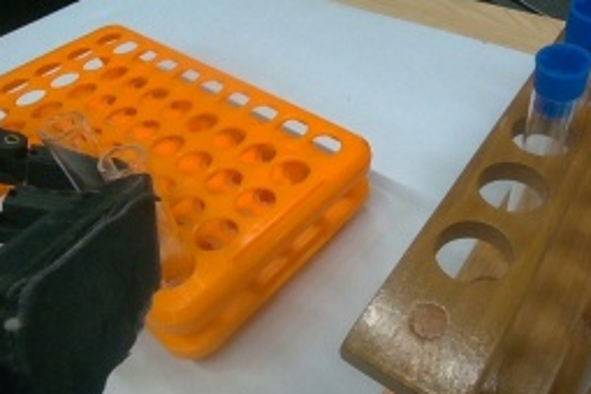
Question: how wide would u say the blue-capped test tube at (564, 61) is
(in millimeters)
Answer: About 13 millimeters.

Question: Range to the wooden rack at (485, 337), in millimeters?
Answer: About 127 millimeters.

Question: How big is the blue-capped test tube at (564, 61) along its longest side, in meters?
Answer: About 0.037 meters.

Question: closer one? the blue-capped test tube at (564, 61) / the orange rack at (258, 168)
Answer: The blue-capped test tube.

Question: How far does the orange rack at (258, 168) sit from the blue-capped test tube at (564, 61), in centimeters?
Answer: About 14.0 centimeters.

